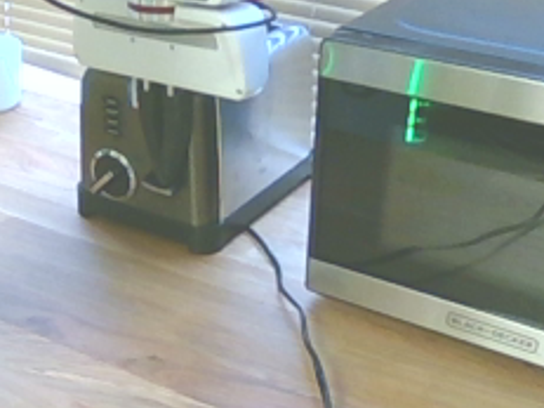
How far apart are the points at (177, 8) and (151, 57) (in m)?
0.055
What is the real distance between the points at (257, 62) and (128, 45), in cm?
13.2
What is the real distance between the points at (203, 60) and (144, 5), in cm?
6.8
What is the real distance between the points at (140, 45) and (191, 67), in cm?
5.9
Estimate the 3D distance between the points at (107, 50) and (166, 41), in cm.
7.3
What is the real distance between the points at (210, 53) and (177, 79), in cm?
4.6
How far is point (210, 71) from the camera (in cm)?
77.9
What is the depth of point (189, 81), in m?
0.797
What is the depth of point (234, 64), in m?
0.760
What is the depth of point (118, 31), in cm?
82.7
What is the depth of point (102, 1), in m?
0.826
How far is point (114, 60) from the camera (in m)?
0.842
